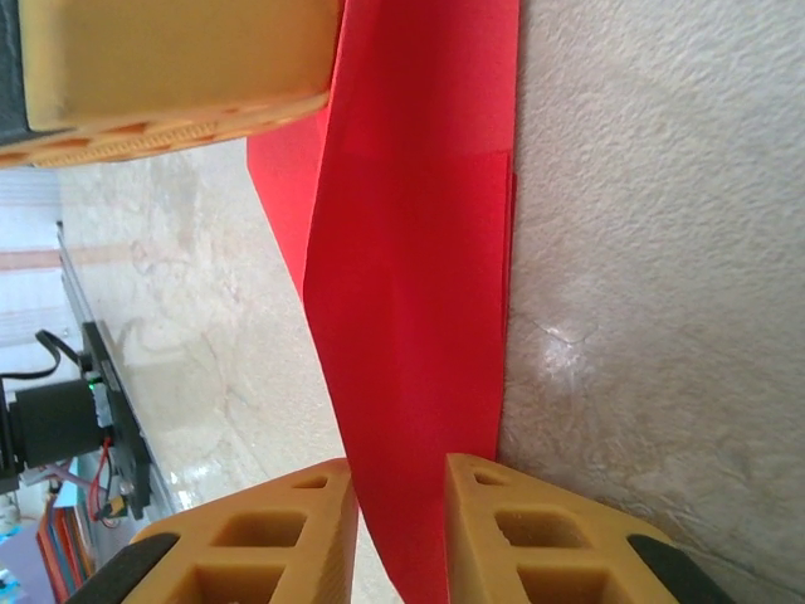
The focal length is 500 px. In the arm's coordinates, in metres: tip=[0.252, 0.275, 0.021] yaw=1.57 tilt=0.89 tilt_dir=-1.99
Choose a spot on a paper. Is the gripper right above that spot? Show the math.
Paper: pixel (386, 191)
Going straight down, the gripper lands at: (403, 477)
Error right in the picture ≈ -0.005 m
Error up in the picture ≈ 0.053 m
Picture right, in the arm's axes = (cos(yaw), sin(yaw)) = (cos(1.57), sin(1.57)) = (0.001, 1.000)
Picture up, in the arm's axes = (-sin(yaw), cos(yaw)) = (-1.000, 0.001)
Move = error right × picture right + error up × picture up = -0.005 × (0.001, 1.000) + 0.053 × (-1.000, 0.001) = (-0.053, -0.005) m
New position = tip + move = (0.252, 0.275) + (-0.053, -0.005) = (0.199, 0.270) m
Distance to move = √((-0.053)² + (-0.005)²) = 0.053 m
Lined up (within 0.02 m)? 0.053 ≥ 0.02, so no
